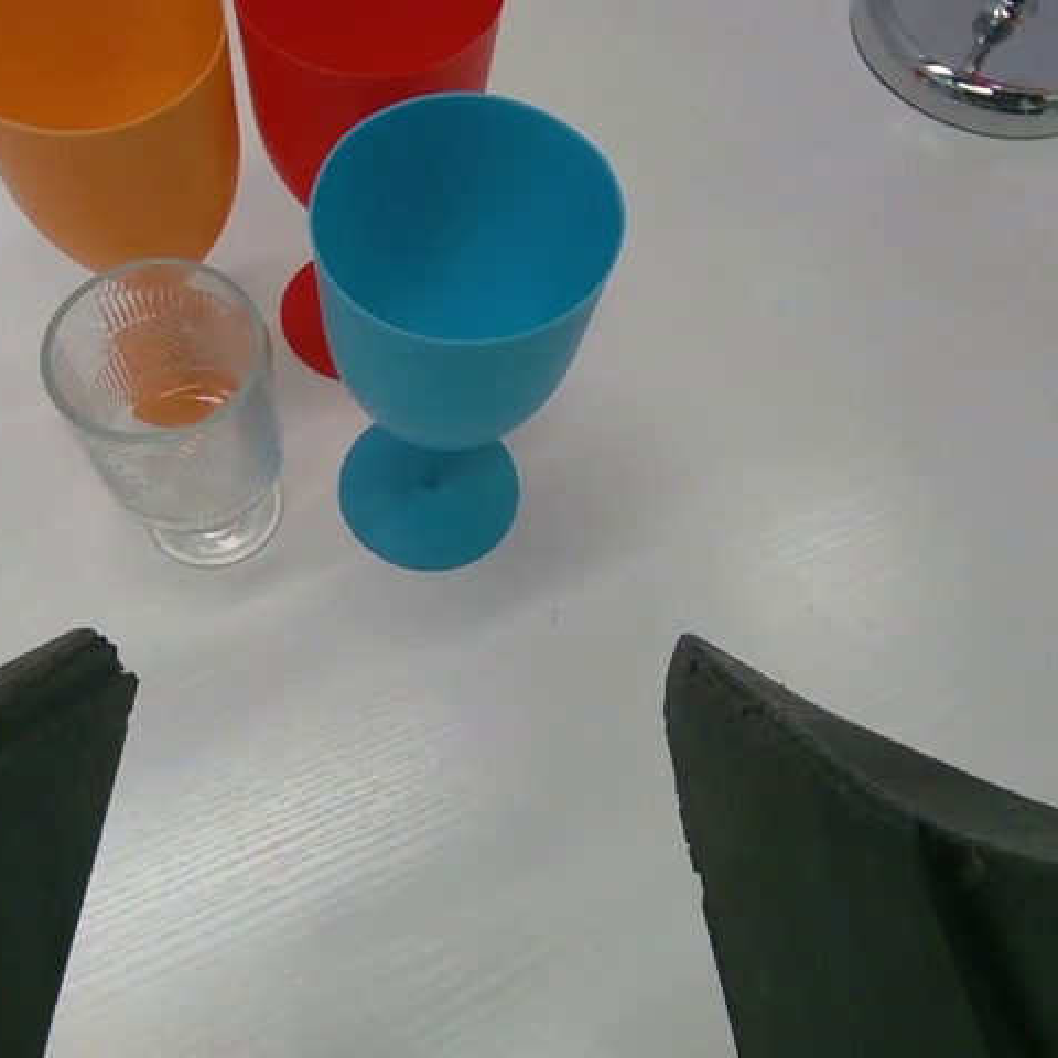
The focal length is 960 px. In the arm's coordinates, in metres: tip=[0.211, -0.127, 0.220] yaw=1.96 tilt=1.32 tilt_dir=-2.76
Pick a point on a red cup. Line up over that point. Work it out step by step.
Red cup: pixel (371, 54)
Going straight down, the gripper lands at: (394, 833)
Error right in the picture ≈ -0.013 m
Error up in the picture ≈ 0.225 m
Picture right, in the arm's axes = (cos(yaw), sin(yaw)) = (cos(1.96), sin(1.96)) = (-0.379, 0.925)
Picture up, in the arm's axes = (-sin(yaw), cos(yaw)) = (-0.925, -0.379)
Move = error right × picture right + error up × picture up = -0.013 × (-0.379, 0.925) + 0.225 × (-0.925, -0.379) = (-0.203, -0.097) m
Goal = tip + move = (0.211, -0.127) + (-0.203, -0.097) = (0.008, -0.224) m
Distance to move = √((-0.203)² + (-0.097)²) = 0.225 m
Lined up already (within 0.02 m)? 0.225 ≥ 0.02, so no
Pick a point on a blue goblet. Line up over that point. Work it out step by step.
Blue goblet: pixel (468, 197)
Going straight down, the gripper lands at: (394, 833)
Error right in the picture ≈ 0.018 m
Error up in the picture ≈ 0.169 m
Picture right, in the arm's axes = (cos(yaw), sin(yaw)) = (cos(1.96), sin(1.96)) = (-0.379, 0.925)
Picture up, in the arm's axes = (-sin(yaw), cos(yaw)) = (-0.925, -0.379)
Move = error right × picture right + error up × picture up = 0.018 × (-0.379, 0.925) + 0.169 × (-0.925, -0.379) = (-0.163, -0.047) m
Goal = tip + move = (0.211, -0.127) + (-0.163, -0.047) = (0.048, -0.174) m
Distance to move = √((-0.163)² + (-0.047)²) = 0.170 m
Lined up already (within 0.02 m)? 0.170 ≥ 0.02, so no
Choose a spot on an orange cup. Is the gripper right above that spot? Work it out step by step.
Orange cup: pixel (93, 78)
Going straight down, the gripper lands at: (394, 833)
Error right in the picture ≈ -0.103 m
Error up in the picture ≈ 0.220 m
Picture right, in the arm's axes = (cos(yaw), sin(yaw)) = (cos(1.96), sin(1.96)) = (-0.379, 0.925)
Picture up, in the arm's axes = (-sin(yaw), cos(yaw)) = (-0.925, -0.379)
Move = error right × picture right + error up × picture up = -0.103 × (-0.379, 0.925) + 0.220 × (-0.925, -0.379) = (-0.164, -0.179) m
Goal = tip + move = (0.211, -0.127) + (-0.164, -0.179) = (0.047, -0.306) m
Distance to move = √((-0.164)² + (-0.179)²) = 0.243 m
Lined up (within 0.02 m)? 0.243 ≥ 0.02, so no
